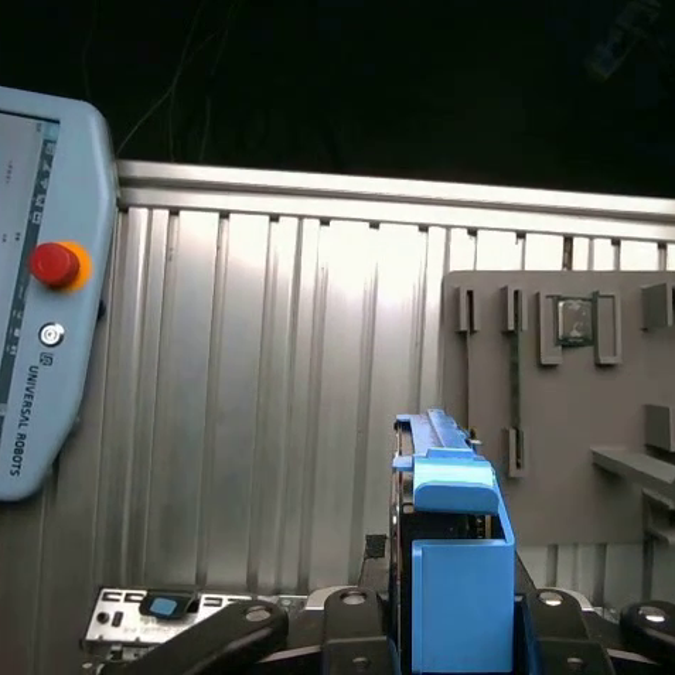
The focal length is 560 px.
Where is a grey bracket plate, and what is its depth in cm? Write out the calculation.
Pixel: (576, 395)
Endpoints: (571, 272), (571, 542)
Size in the image = 542 - 272 = 270 px
True size: about 21.7 cm
Distance = focal length * true size / size in the image = 560 * 21.7 / 270 = 45.0 cm
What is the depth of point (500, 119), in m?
1.308
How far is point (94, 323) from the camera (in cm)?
41.0
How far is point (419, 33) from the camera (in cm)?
130.0
